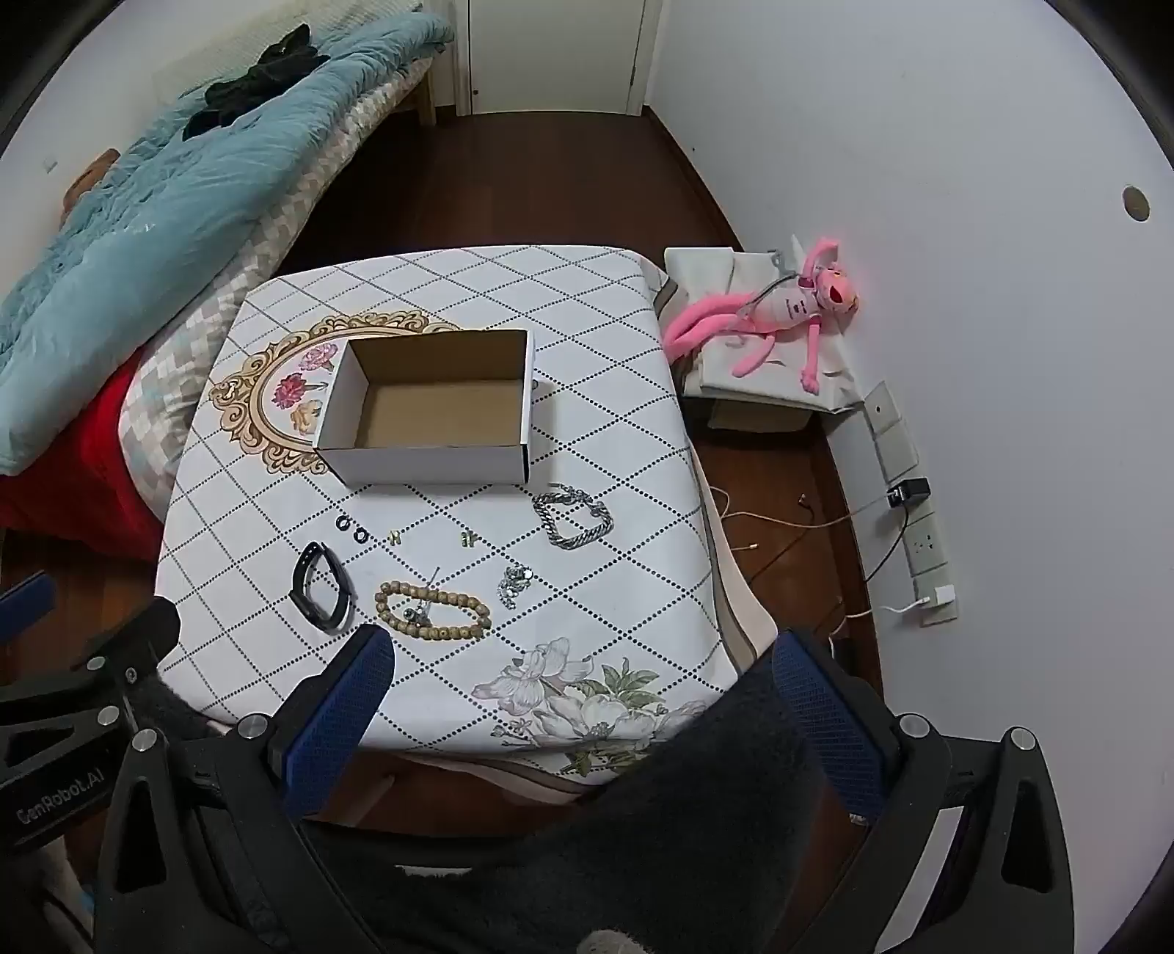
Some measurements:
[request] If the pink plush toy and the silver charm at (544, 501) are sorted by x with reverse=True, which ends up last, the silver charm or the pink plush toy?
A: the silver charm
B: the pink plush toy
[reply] A
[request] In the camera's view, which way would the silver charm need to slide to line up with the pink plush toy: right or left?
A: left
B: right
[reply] B
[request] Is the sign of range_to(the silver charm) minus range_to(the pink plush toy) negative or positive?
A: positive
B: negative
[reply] B
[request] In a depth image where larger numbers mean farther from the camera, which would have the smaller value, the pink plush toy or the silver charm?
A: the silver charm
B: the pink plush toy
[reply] A
